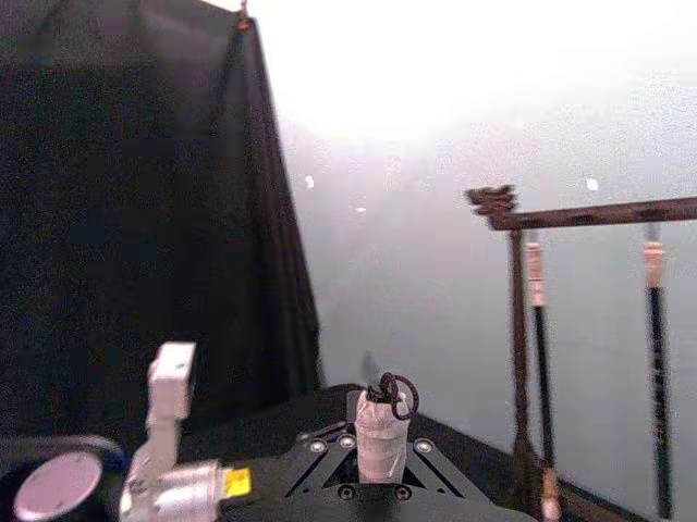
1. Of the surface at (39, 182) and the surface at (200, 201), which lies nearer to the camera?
the surface at (39, 182)
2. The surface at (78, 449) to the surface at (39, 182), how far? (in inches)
23.6 inches
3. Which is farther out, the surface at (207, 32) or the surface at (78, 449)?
the surface at (207, 32)
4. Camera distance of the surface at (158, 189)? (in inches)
35.2 inches
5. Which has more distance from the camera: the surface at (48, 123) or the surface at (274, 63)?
the surface at (274, 63)
